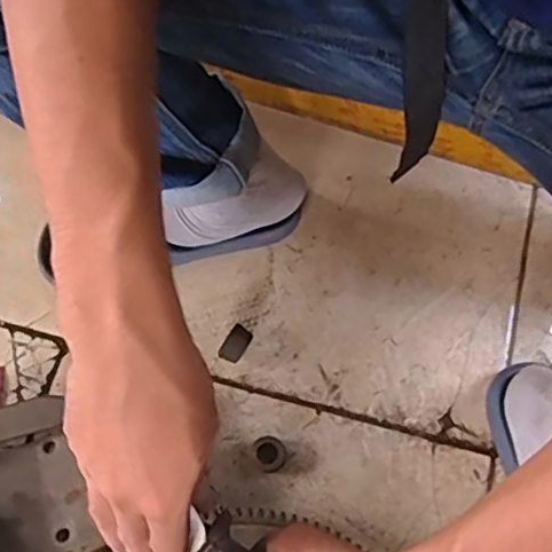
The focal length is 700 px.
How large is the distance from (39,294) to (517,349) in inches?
18.07

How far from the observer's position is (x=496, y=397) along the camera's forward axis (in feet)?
2.057

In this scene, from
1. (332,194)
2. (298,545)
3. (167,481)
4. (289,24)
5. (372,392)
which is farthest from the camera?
(332,194)

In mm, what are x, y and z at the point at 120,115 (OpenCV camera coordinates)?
(-64, -66, 286)

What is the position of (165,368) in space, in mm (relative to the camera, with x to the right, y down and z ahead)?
(-48, 40, 307)

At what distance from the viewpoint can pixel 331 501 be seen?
0.619m

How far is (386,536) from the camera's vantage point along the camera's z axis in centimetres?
60.7

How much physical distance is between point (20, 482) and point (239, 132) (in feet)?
1.173

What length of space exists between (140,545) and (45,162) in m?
0.209

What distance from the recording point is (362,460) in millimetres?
630

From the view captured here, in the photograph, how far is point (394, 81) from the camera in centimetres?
45.0

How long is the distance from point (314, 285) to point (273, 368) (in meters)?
0.091

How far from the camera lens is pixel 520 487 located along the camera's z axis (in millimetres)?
298

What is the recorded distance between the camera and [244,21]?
1.295 feet

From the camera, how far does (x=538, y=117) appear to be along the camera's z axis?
42.2cm

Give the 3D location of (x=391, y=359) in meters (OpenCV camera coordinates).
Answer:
(0.108, 0.078, 0.664)

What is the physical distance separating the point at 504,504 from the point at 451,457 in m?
0.342

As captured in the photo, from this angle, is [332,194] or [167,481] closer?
[167,481]

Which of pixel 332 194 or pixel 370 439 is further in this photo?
pixel 332 194

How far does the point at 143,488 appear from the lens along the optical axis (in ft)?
1.061

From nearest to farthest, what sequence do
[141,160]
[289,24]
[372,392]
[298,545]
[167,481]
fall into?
[141,160] → [167,481] → [298,545] → [289,24] → [372,392]

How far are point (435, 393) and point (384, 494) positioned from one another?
0.337ft

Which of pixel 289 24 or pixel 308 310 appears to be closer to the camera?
pixel 289 24
